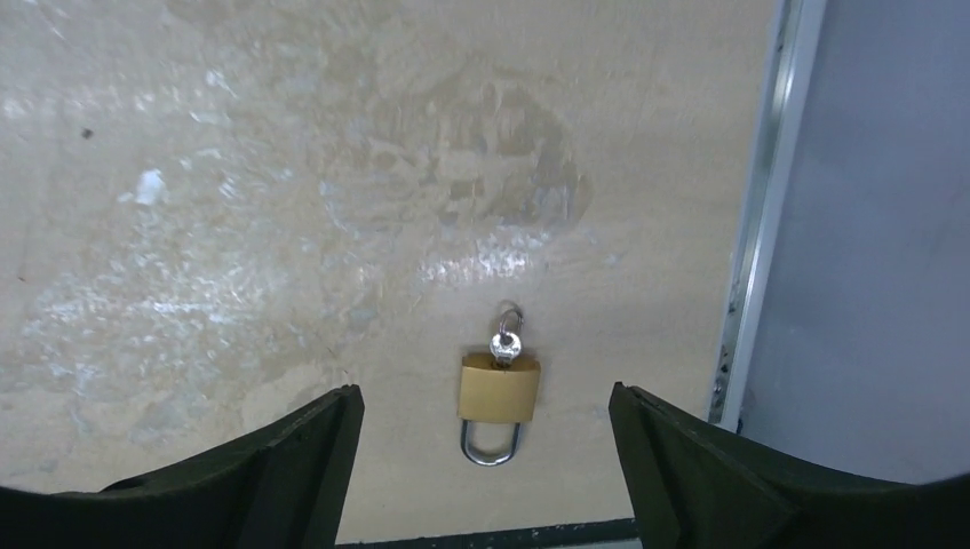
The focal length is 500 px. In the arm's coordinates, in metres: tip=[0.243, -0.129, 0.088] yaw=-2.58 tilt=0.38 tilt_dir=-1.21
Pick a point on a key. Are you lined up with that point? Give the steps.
Key: pixel (505, 341)
Spot straight below the gripper: (470, 291)
Gap right in the image ~ 0.016 m
Gap up in the image ~ -0.024 m
Image right, in the arm's axes = (cos(yaw), sin(yaw)) = (cos(-2.58), sin(-2.58)) = (-0.846, -0.533)
Image up, in the arm's axes = (-sin(yaw), cos(yaw)) = (0.533, -0.846)
Move = gap right * image right + gap up * image up = 0.016 * (-0.846, -0.533) + (-0.024) * (0.533, -0.846) = (-0.026, 0.012) m
New position = tip + move = (0.243, -0.129) + (-0.026, 0.012) = (0.217, -0.117) m
Distance to move = sqrt((-0.026)**2 + 0.012**2) = 0.029 m
Lined up (within 0.02 m)? 0.029 >= 0.02, so no
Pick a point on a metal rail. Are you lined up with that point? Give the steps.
Metal rail: pixel (749, 229)
Spot straight below the gripper: (470, 291)
Gap right in the image ~ 0.131 m
Gap up in the image ~ 0.026 m
Image right, in the arm's axes = (cos(yaw), sin(yaw)) = (cos(-2.58), sin(-2.58)) = (-0.846, -0.533)
Image up, in the arm's axes = (-sin(yaw), cos(yaw)) = (0.533, -0.846)
Move = gap right * image right + gap up * image up = 0.131 * (-0.846, -0.533) + 0.026 * (0.533, -0.846) = (-0.097, -0.092) m
New position = tip + move = (0.243, -0.129) + (-0.097, -0.092) = (0.146, -0.221) m
Distance to move = sqrt((-0.097)**2 + (-0.092)**2) = 0.134 m
Lined up (within 0.02 m)? 0.134 >= 0.02, so no
